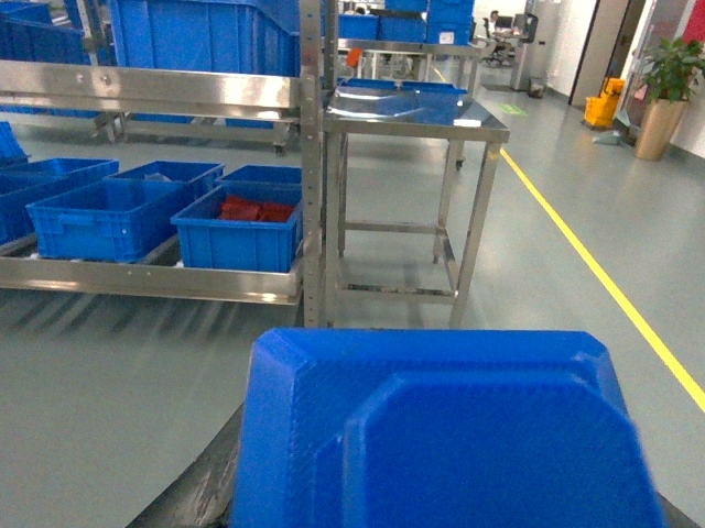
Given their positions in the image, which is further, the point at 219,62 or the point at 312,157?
the point at 312,157

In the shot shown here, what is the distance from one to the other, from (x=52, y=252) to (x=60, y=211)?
145 mm

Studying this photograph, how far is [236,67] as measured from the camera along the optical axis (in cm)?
103.6

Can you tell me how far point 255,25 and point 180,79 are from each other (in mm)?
214

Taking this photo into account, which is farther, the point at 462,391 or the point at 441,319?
the point at 441,319

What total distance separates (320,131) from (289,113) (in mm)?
125

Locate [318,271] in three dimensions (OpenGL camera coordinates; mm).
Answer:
(-144, 15, -1474)

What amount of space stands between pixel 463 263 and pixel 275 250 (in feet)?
2.077

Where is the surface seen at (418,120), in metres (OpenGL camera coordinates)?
(0.164, 0.460, -1.315)

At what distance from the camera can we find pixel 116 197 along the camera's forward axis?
169.0 cm

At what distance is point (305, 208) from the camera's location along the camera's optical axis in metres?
1.342

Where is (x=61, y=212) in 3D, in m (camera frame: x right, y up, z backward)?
(-0.895, 0.188, -1.317)

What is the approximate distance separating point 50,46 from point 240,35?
1.105 meters

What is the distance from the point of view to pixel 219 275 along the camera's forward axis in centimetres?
132.7

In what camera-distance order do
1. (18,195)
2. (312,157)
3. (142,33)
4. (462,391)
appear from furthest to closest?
(18,195)
(312,157)
(142,33)
(462,391)

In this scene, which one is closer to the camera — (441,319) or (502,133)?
(502,133)

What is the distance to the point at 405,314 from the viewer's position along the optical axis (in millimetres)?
1818

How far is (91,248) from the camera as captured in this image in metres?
1.364

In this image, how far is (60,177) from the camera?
5.517 feet

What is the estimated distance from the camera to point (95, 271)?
1.331m

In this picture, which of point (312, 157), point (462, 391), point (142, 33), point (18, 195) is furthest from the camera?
point (18, 195)

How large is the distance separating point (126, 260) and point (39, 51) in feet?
2.884

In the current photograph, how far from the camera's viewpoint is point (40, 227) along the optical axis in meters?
1.340
